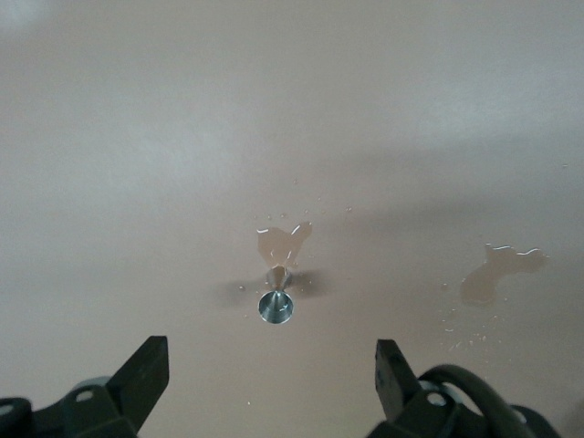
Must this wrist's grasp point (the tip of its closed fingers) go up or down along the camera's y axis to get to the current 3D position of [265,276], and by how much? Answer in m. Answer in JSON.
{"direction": "down", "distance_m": 0.027}

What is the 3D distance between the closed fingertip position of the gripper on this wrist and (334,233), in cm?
41.8

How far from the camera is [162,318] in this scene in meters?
0.603

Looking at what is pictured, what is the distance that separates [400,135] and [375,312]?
0.293 m

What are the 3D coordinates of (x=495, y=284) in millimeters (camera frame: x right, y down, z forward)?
(337, 103, 589)

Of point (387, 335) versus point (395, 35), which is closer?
point (395, 35)

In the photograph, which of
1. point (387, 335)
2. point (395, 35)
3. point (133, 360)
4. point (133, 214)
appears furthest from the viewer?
point (387, 335)

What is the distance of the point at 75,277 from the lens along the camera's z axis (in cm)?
59.1

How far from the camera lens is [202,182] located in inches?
22.00

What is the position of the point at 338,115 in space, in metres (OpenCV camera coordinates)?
(0.067, -0.164, 0.538)

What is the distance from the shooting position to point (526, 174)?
21.82 inches

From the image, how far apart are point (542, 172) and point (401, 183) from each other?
0.224 meters

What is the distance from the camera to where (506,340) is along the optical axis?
0.608 meters

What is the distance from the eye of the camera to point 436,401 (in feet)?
0.334

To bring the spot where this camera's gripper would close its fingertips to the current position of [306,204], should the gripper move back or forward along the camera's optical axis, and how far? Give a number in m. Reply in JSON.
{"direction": "forward", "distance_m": 0.400}

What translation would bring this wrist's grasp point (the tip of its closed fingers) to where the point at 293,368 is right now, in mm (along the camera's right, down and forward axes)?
(8, 193, 455)

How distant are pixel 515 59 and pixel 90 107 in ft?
2.115

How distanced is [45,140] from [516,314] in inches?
32.37

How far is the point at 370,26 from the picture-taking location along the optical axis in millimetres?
515

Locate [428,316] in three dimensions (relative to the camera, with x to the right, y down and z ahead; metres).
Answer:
(0.227, 0.159, 0.600)

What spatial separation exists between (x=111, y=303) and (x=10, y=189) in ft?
0.795

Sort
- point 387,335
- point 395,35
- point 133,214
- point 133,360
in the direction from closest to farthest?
point 133,360 → point 395,35 → point 133,214 → point 387,335

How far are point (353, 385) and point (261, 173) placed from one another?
1.324ft

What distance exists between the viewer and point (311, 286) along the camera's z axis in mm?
591

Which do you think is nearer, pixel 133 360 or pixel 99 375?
pixel 133 360

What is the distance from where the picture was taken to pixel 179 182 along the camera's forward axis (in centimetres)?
55.9
